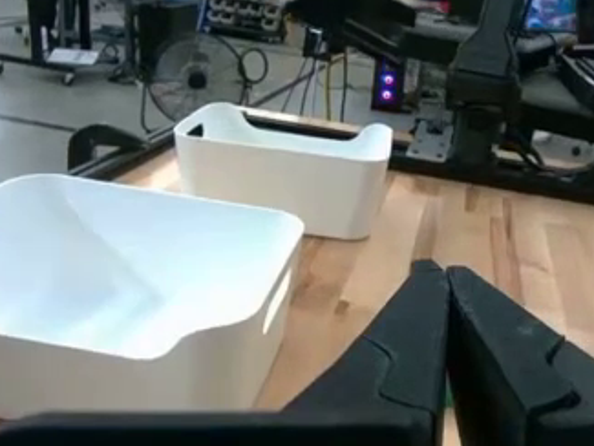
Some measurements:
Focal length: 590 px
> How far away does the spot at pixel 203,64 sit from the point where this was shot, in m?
3.402 m
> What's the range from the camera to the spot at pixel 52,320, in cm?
40.5 cm
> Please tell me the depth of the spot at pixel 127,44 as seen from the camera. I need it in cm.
357.6 cm
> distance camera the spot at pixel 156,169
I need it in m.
0.662 m
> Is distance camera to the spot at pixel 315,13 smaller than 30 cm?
No
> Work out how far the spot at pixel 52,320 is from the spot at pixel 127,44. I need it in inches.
136.1 in
